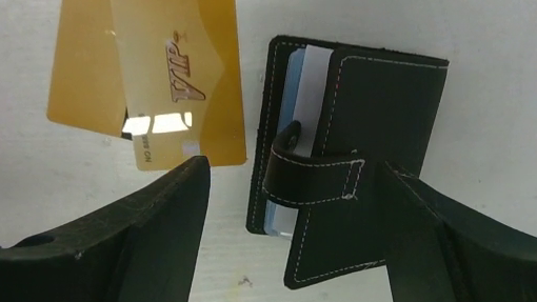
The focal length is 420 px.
Assuming grippers parked at each side edge of the image and the closer one picks things up, will the left gripper pick up the gold credit card seen at (176, 36)?
Answer: Yes
Which way, left or right, should you tell someone standing in front of the camera and facing it to turn so the gold credit card seen at (176, 36) is straight ahead?
Answer: Right
